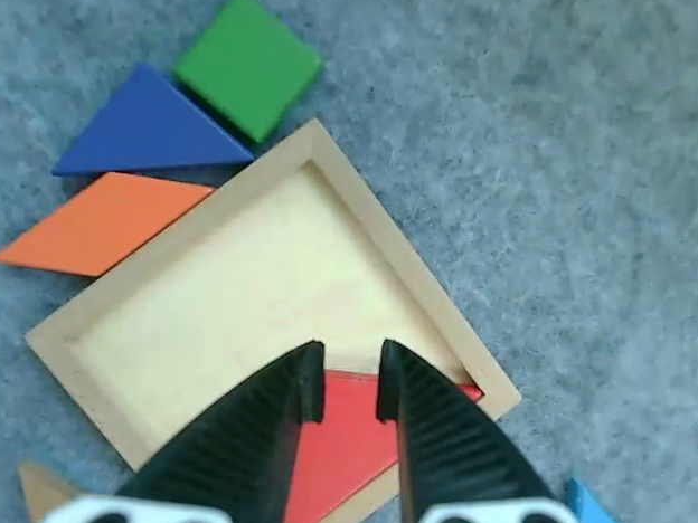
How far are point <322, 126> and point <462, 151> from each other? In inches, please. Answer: Around 2.0 in.
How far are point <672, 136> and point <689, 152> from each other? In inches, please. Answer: Around 0.3 in.
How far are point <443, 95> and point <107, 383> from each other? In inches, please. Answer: Around 5.9 in.
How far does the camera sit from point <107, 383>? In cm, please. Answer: I'd estimate 17.1 cm.
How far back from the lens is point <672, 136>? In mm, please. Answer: 181 mm, roughly.
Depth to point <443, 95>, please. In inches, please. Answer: Maybe 7.0 in.
